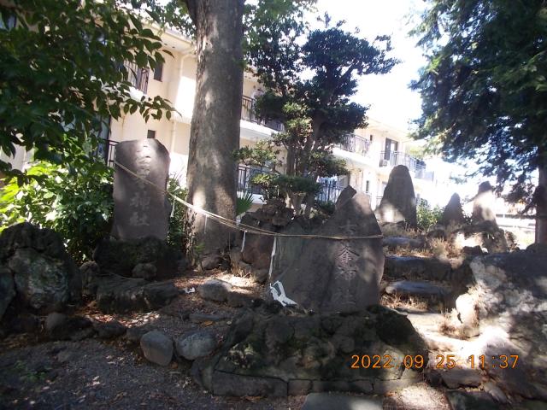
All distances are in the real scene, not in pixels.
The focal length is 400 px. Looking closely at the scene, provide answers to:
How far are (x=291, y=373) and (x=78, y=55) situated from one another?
2.91 m

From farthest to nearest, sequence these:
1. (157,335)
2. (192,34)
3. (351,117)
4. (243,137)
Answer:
1. (243,137)
2. (192,34)
3. (351,117)
4. (157,335)

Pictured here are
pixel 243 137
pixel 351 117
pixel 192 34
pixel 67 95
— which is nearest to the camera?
pixel 67 95

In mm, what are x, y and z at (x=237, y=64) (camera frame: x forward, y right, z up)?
(7004, -629, 2436)

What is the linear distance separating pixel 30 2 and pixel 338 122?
6243mm

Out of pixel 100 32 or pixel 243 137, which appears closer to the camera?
pixel 100 32

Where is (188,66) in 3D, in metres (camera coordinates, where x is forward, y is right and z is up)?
(14.29, -3.01, 4.91)

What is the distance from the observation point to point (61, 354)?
12.0ft

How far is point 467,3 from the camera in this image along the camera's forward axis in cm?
866

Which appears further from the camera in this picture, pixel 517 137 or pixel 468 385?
pixel 517 137

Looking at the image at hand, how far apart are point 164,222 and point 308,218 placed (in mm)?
2283

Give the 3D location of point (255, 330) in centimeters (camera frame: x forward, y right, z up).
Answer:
(340, -15, -106)

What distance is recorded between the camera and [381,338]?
134 inches

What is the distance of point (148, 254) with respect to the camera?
5406 mm

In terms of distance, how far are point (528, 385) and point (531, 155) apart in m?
8.67

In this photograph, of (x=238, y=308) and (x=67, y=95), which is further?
(x=238, y=308)

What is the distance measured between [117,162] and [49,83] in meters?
3.40

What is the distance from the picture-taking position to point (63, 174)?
588 cm

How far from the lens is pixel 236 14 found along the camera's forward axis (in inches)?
279

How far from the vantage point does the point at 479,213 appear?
10.4 meters

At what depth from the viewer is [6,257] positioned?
428cm

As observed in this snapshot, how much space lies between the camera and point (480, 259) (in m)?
3.81

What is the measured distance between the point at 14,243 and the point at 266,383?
3.13m
